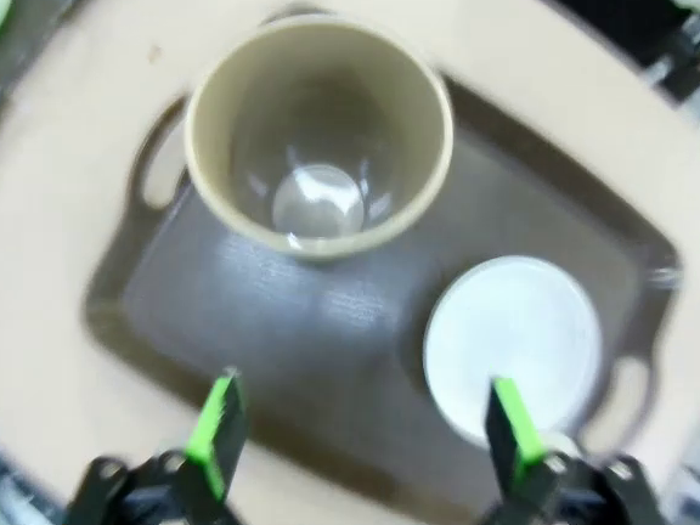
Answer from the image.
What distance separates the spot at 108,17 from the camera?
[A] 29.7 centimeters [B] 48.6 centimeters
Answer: [A] 29.7 centimeters
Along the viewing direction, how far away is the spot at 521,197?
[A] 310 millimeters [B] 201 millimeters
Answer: [A] 310 millimeters
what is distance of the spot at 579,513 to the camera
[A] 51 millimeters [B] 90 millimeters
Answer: [B] 90 millimeters
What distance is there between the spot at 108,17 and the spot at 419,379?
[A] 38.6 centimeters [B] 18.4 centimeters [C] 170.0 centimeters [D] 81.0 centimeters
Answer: [A] 38.6 centimeters
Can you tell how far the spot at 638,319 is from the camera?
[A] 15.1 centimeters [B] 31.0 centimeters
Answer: [B] 31.0 centimeters
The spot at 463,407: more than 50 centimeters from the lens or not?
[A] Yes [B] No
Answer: [B] No
